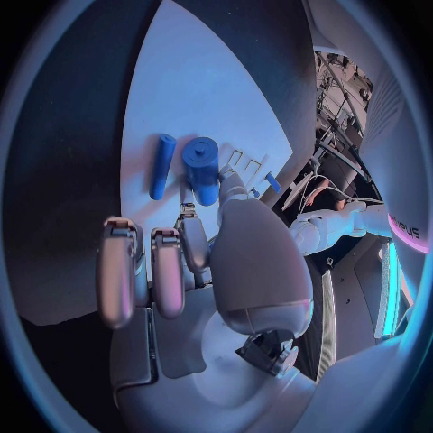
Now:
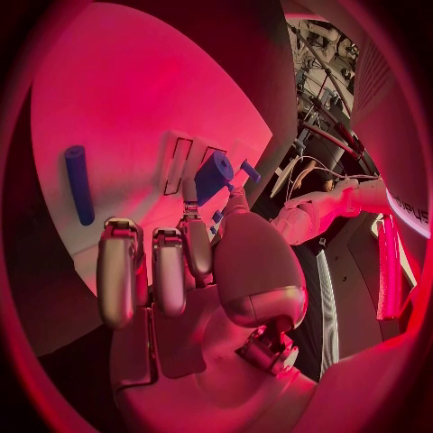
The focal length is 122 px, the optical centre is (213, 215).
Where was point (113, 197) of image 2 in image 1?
[176, 182]
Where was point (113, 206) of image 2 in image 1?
[173, 189]
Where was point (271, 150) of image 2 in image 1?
[290, 165]
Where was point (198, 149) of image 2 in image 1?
[244, 159]
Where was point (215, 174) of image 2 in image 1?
moved
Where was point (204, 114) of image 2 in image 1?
[250, 133]
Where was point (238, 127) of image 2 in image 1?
[269, 145]
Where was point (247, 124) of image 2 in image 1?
[276, 143]
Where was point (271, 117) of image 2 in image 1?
[293, 138]
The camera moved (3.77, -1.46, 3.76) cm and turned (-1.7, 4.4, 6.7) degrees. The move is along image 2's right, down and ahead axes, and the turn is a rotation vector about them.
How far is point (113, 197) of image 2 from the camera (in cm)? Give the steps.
In image 1: (176, 182)
Lens distortion: too large to triangulate
Estimated depth ≈ 8.9 cm
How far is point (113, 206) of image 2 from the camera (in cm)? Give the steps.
In image 1: (173, 189)
Lens distortion: too large to triangulate
Estimated depth ≈ 9.4 cm
